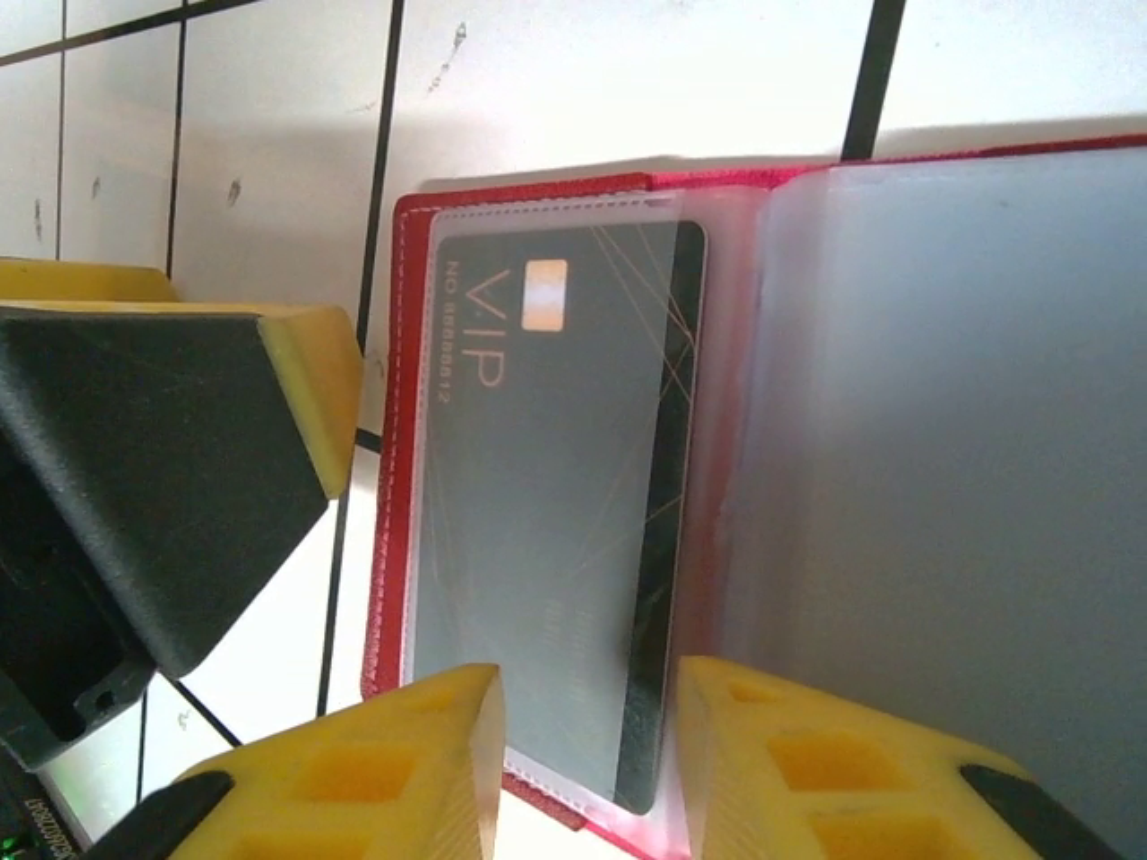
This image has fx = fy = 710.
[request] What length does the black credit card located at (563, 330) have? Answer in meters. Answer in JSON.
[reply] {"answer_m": 0.085}
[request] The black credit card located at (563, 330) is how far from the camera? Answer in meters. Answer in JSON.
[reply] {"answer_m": 0.107}
